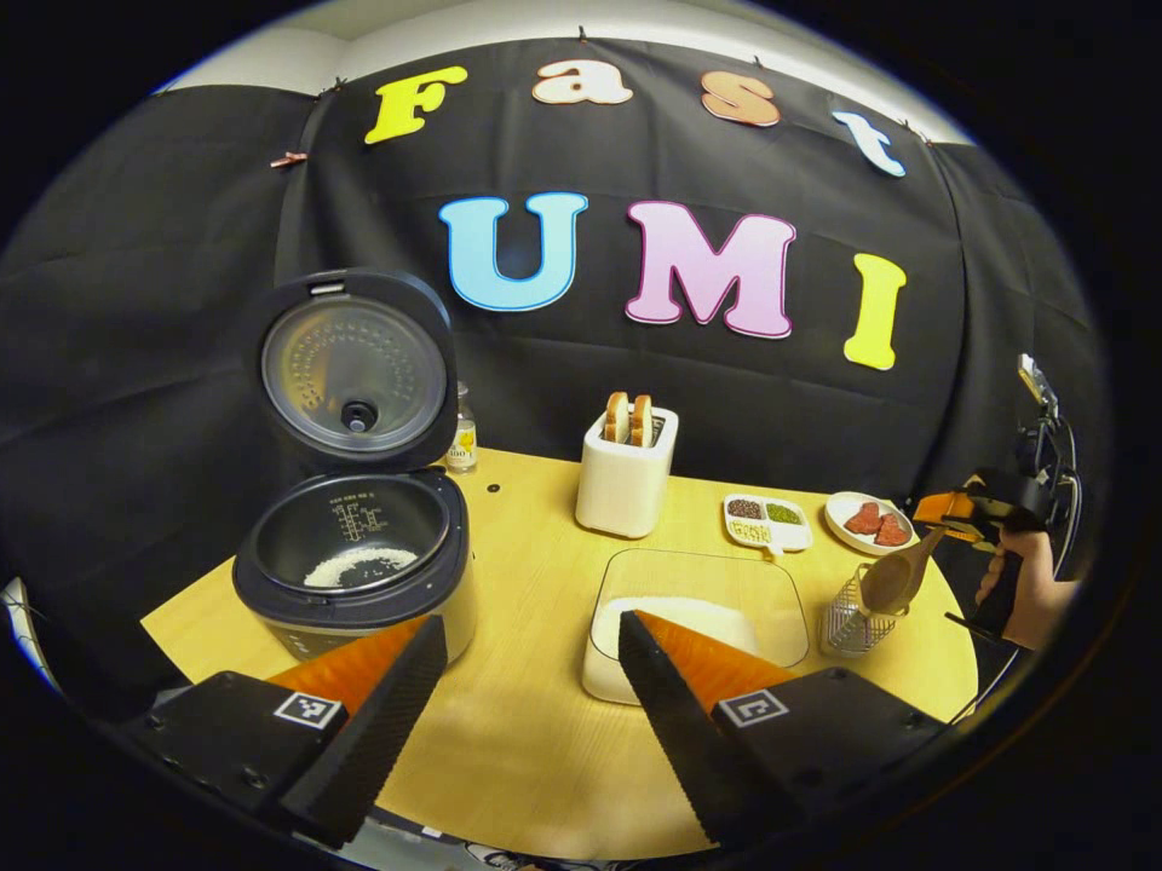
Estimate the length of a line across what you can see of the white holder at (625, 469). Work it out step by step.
Physical size ≈ 13.2 cm
Edge pixels: (581, 461), (669, 477)
Size in the image = √((669 - 581)² + (477 - 461)²) = 89 px
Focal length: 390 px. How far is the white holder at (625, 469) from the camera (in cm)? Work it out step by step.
Depth = focal length × physical size / size in the image = 390 × 13.2 / 89 = 57.8 cm
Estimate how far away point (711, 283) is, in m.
0.666
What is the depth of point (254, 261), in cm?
72.7
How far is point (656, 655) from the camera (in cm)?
10.1
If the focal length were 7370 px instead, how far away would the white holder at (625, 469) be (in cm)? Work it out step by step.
Depth = focal length × physical size / size in the image = 7370 × 13.2 / 89 = 1093.1 cm
